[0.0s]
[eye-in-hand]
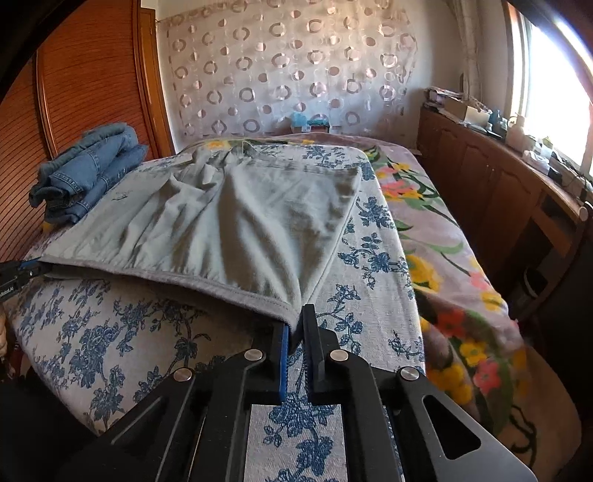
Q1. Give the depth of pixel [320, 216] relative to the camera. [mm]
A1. 239 mm

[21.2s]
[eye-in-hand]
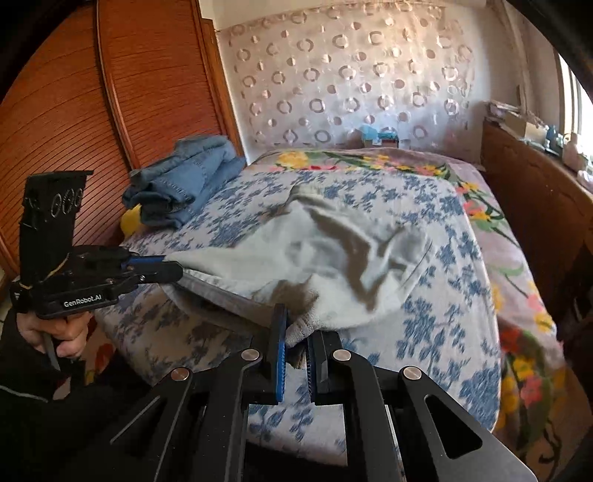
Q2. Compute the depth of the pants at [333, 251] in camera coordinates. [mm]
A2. 267 mm

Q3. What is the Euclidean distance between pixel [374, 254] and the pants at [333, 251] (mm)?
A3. 48 mm

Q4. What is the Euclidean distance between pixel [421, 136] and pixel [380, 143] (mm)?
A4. 404 mm

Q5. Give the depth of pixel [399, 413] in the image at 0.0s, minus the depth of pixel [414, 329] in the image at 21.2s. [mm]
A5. -122 mm

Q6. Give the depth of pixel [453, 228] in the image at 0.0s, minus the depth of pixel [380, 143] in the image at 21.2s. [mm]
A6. -1004 mm

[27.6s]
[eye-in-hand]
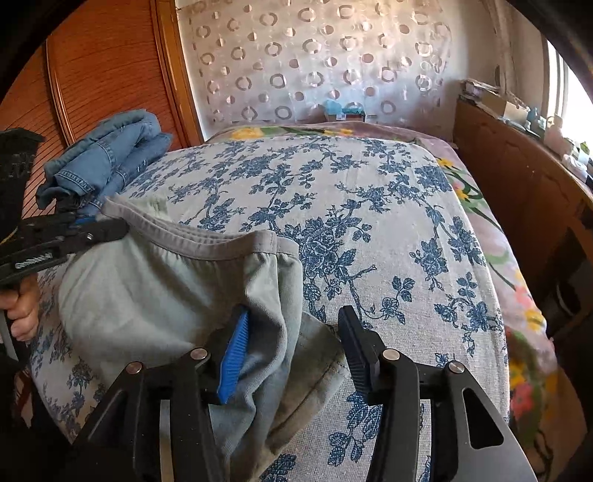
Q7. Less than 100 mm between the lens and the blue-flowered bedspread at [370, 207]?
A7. No

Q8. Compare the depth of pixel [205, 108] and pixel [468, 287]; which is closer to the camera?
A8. Pixel [468, 287]

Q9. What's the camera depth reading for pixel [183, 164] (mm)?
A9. 345 mm

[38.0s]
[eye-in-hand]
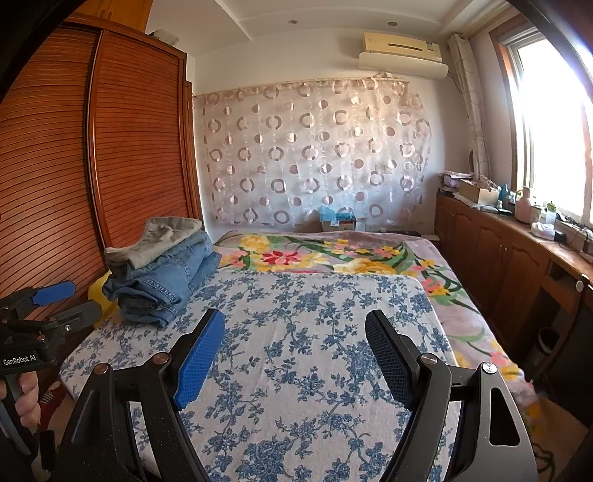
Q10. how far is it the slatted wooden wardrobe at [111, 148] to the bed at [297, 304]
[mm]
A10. 979 mm

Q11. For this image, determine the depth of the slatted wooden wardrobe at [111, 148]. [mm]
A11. 680 mm

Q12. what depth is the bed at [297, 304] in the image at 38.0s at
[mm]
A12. 470 mm

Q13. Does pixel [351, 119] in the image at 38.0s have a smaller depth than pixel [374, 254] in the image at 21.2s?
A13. No

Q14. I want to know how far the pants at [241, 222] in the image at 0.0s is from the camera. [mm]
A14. 223 mm

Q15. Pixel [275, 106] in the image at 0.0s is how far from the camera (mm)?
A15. 1717 mm

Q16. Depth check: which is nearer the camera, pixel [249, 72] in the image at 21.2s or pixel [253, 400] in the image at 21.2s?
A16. Pixel [253, 400] in the image at 21.2s

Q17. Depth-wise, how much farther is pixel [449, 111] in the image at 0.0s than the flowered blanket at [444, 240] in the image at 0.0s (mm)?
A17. 580 mm

